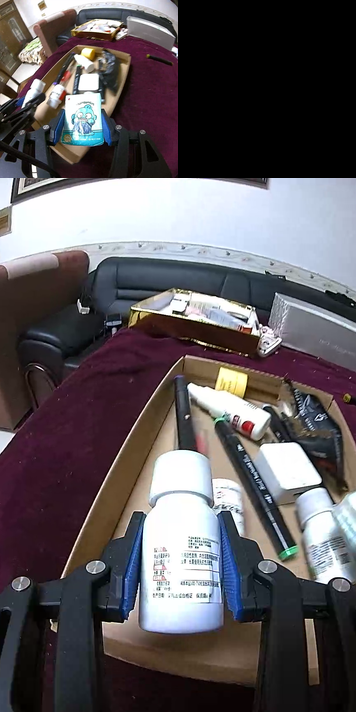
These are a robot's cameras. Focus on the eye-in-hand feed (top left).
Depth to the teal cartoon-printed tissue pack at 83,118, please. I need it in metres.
The camera is 0.104 metres from the teal cartoon-printed tissue pack at 83,118.
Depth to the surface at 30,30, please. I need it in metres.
The camera is 1.906 metres from the surface at 30,30.
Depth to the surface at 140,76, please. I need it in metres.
The camera is 0.219 metres from the surface at 140,76.
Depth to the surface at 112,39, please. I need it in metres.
The camera is 0.333 metres from the surface at 112,39.
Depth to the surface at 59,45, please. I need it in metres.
The camera is 1.218 metres from the surface at 59,45.
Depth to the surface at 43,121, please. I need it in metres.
The camera is 0.188 metres from the surface at 43,121.
